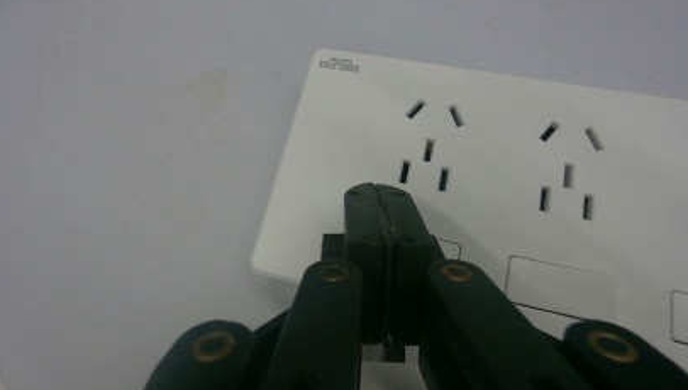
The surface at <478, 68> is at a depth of 0.160 m.
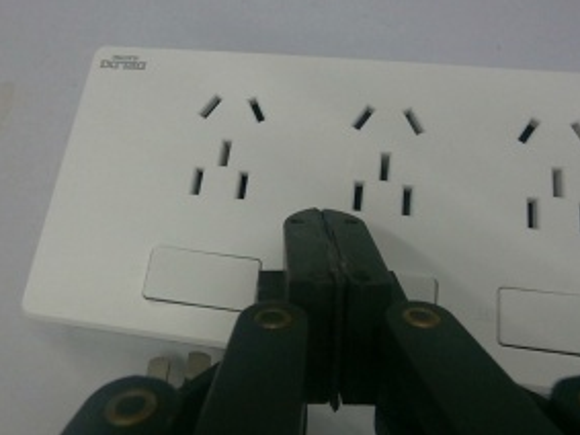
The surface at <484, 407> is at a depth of 0.054 m.
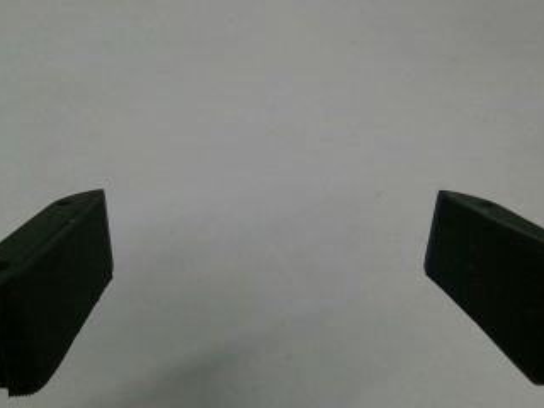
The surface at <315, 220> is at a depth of 0.197 m.
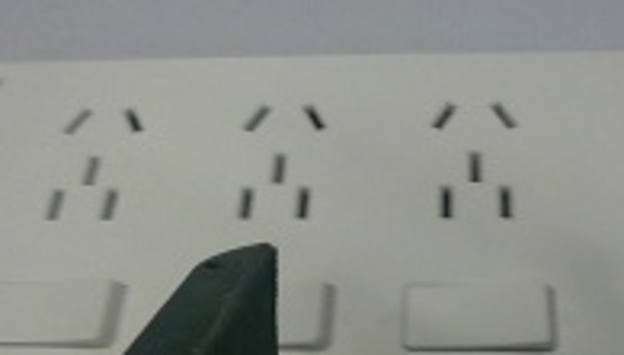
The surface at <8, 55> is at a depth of 0.236 m.
